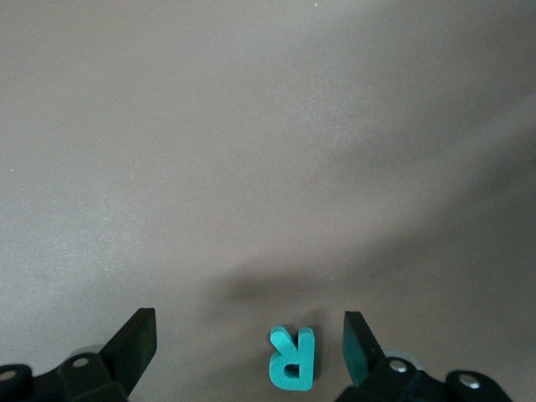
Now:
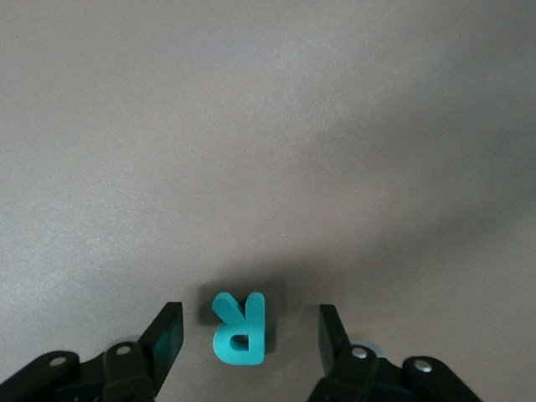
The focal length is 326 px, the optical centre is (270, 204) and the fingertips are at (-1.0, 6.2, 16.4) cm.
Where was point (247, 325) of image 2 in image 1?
[299, 356]
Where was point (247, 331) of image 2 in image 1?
[299, 361]
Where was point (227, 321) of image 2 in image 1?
[283, 352]
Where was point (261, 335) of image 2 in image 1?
[311, 364]
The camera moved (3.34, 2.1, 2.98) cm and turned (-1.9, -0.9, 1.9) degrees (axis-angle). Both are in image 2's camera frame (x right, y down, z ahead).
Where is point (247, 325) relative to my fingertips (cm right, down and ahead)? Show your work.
Match in image 1: (299, 356)
Lens distortion: small
Corrected for the turn = (299, 356) rotated by (1.9, 0.9, -1.9) degrees = (308, 342)
Disparity in x = 308 − 247 = 61 px
Pixels from centre = 308 − 270 = 38 px
Depth = (focal length × move right − pixels from centre × move ahead) ÷ disparity = (326 × 3.34 − 38 × 2.98) ÷ 61 = (1088.84 − 113.24) ÷ 61 = 975.6 ÷ 61 = 16.0 cm
Right of the camera = (x − centre x) × depth ÷ focal length = (247 − 270) × 16.0 ÷ 326 = -1.1 cm
Down from the camera = (y − centre y) × depth ÷ focal length = (325 − 204) × 16.0 ÷ 326 = 5.9 cm
Offset = (right, down, depth) − fingertips = (-1.1, 5.9, 16.0) − (-1.0, 6.2, 16.4) = (-0.1, -0.3, -0.4) cm
Between the fingers? yes
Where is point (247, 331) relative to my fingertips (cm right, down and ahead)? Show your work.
Match in image 1: (299, 361)
Lens distortion: small
Corrected for the turn = (299, 361) rotated by (1.9, 0.9, -1.9) degrees = (309, 347)
Disparity in x = 309 − 247 = 62 px
Pixels from centre = 309 − 270 = 39 px
Depth = (focal length × move right − pixels from centre × move ahead) ÷ disparity = (326 × 3.34 − 39 × 2.98) ÷ 62 = (1088.84 − 116.22) ÷ 62 = 972.62 ÷ 62 = 15.7 cm
Right of the camera = (x − centre x) × depth ÷ focal length = (247 − 270) × 15.7 ÷ 326 = -1.1 cm
Down from the camera = (y − centre y) × depth ÷ focal length = (331 − 204) × 15.7 ÷ 326 = 6.1 cm
Offset = (right, down, depth) − fingertips = (-1.1, 6.1, 15.7) − (-1.0, 6.2, 16.4) = (-0.1, -0.1, -0.7) cm
Between the fingers? yes
